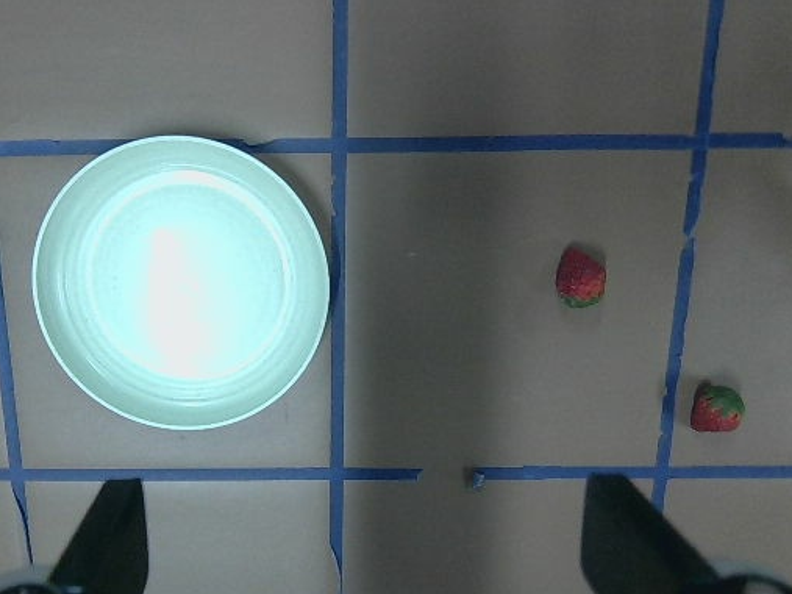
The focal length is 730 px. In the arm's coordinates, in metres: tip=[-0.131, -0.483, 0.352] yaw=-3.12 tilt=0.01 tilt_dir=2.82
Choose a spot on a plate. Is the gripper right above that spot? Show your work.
Plate: pixel (181, 274)
Spot straight below the gripper: (337, 270)
Gap right in the image ≈ -0.106 m
Gap up in the image ≈ 0.000 m
Image right, in the arm's axes = (cos(yaw), sin(yaw)) = (cos(-3.12), sin(-3.12)) = (-1.000, -0.022)
Image up, in the arm's axes = (-sin(yaw), cos(yaw)) = (0.022, -1.000)
Move = gap right * image right + gap up * image up = -0.106 * (-1.000, -0.022) + 0.000 * (0.022, -1.000) = (0.106, 0.002) m
New position = tip + move = (-0.131, -0.483) + (0.106, 0.002) = (-0.025, -0.481) m
Length of the move = sqrt(0.106^2 + 0.002^2) = 0.106 m
Lined up (within 0.02 m)? 0.106 >= 0.02, so no
